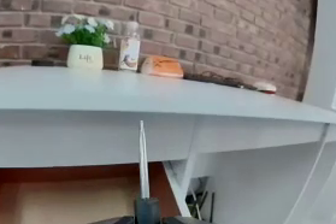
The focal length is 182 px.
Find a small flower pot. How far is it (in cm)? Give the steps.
Pixel: (86, 57)
Opposite edges: (68, 55), (103, 59)
Apparent size = √((103 - 68)² + (59 - 55)²) = 35 px
True size ≈ 11.8 cm
Depth = focal length · true size / apparent size = 182 · 11.8 / 35 = 61.4 cm
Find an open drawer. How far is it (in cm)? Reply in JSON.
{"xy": [54, 211], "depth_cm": 27.7}
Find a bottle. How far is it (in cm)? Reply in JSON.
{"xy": [131, 46], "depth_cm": 60.9}
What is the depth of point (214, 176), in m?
0.88
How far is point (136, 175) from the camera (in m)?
0.37
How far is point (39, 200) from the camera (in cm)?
28.0
